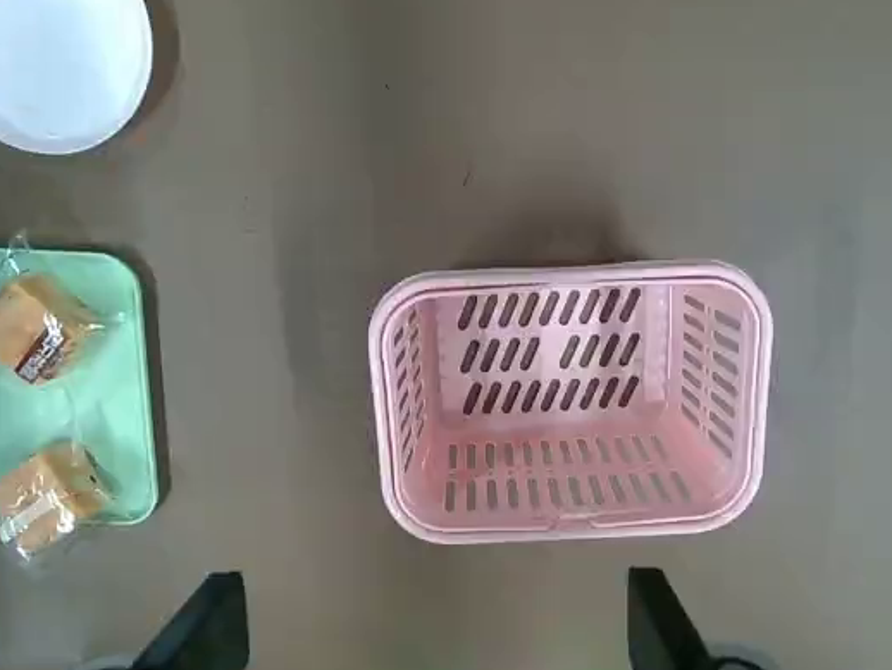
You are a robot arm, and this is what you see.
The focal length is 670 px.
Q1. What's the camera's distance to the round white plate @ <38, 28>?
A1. 21.3 in

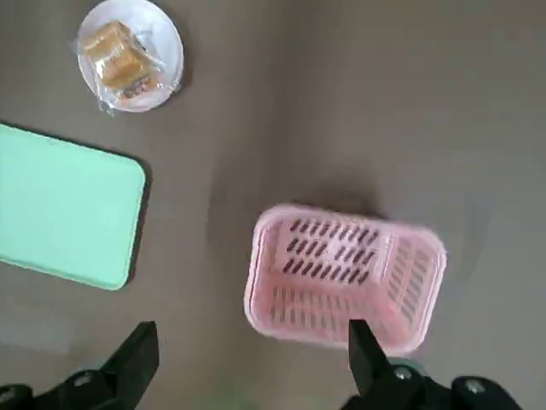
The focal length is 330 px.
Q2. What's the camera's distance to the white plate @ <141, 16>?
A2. 22.1 in

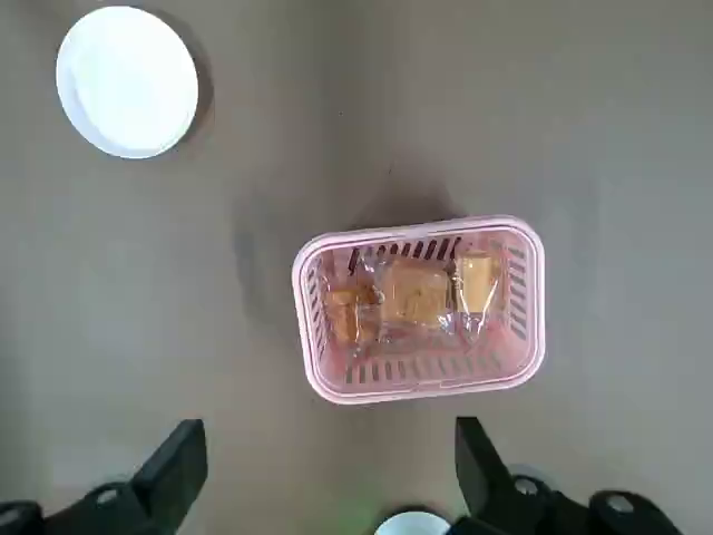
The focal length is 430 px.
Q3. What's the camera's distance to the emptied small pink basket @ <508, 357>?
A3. 21.5 in

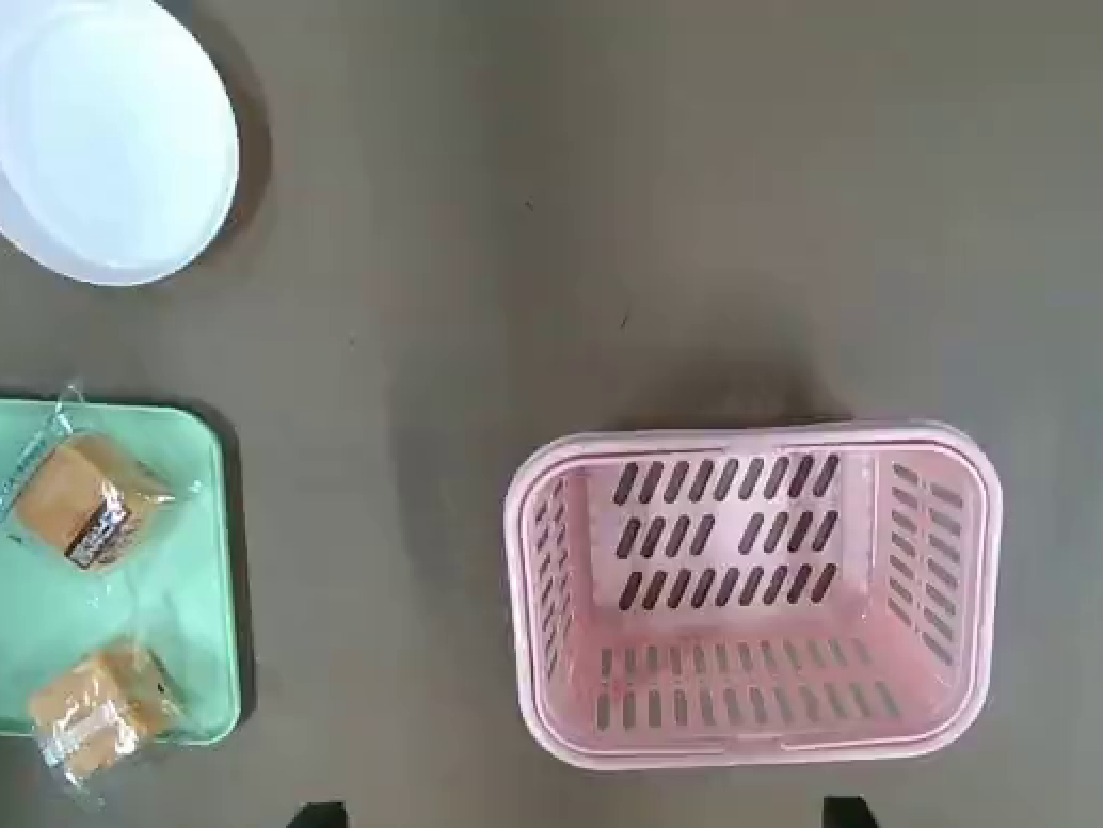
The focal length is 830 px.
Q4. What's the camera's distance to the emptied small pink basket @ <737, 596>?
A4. 24.5 in

